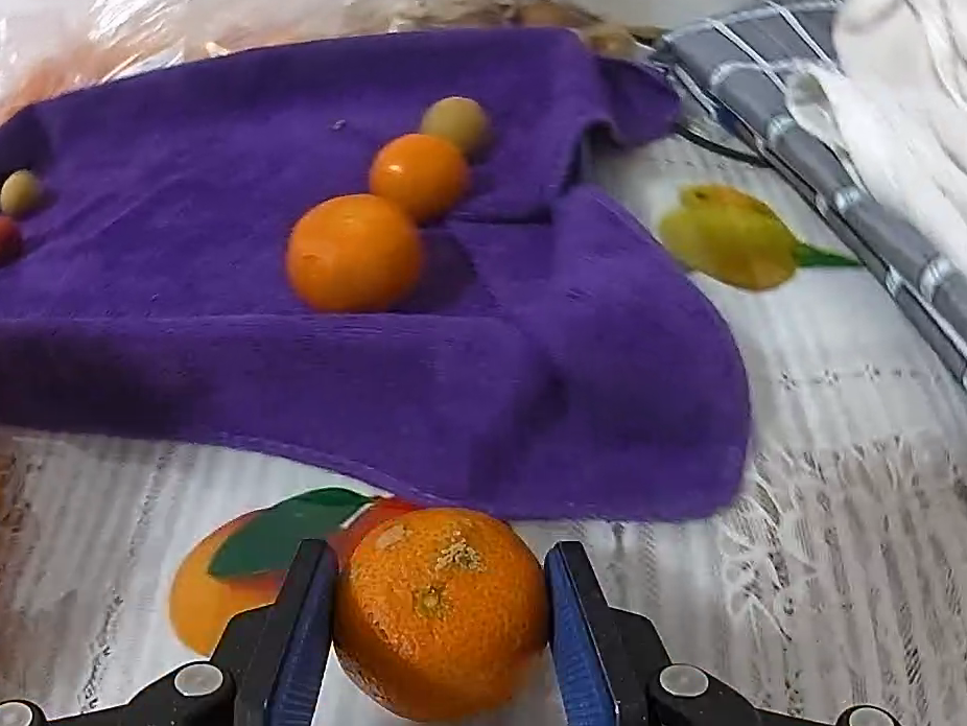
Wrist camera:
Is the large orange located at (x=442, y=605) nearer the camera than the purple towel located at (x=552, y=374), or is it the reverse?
The large orange
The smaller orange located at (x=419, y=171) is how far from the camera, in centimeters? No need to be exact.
20 cm
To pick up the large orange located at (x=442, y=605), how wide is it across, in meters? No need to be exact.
0.04 m
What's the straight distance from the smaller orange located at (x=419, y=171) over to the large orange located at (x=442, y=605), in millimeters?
150 mm
